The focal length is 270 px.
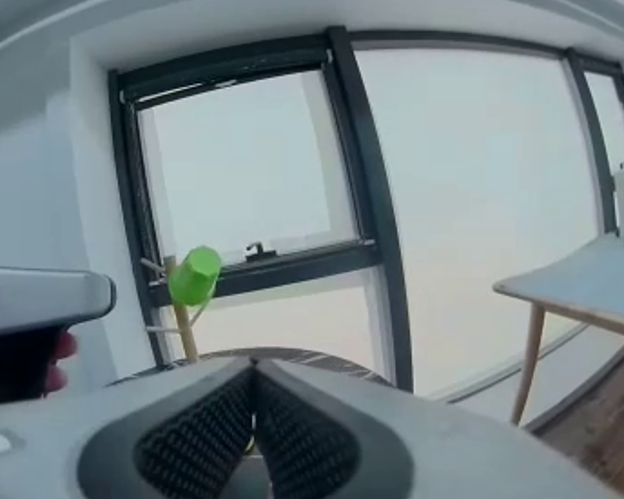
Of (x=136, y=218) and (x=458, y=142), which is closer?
(x=136, y=218)

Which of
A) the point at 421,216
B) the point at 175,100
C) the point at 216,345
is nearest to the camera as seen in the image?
the point at 175,100

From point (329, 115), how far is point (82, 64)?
3.048 ft

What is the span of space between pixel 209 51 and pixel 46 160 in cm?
72.5

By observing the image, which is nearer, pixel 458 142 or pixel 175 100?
pixel 175 100

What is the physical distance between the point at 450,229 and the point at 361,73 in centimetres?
75.7

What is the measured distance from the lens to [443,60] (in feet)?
3.626

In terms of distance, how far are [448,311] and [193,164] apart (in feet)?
4.091

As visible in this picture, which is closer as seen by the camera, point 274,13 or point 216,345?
point 274,13

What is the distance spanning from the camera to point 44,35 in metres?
0.468

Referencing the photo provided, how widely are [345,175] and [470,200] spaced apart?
1.960ft

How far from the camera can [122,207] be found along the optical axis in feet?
2.668

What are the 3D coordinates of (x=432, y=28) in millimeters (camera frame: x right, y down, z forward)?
(602, -983, 1014)

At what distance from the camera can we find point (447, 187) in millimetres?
1139

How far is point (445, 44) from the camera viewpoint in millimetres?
1079

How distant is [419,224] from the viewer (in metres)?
1.122

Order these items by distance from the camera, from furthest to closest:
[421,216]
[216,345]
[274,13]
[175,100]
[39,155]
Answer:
[421,216]
[216,345]
[175,100]
[274,13]
[39,155]

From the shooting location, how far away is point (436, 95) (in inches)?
43.49

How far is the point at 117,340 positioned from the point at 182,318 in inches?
18.52

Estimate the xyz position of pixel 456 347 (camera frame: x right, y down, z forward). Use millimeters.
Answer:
(679, 457, 1230)

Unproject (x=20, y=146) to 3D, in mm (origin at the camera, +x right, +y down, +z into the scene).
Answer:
(-869, -303, 503)

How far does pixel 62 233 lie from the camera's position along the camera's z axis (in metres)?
0.557

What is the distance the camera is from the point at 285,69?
3.002ft
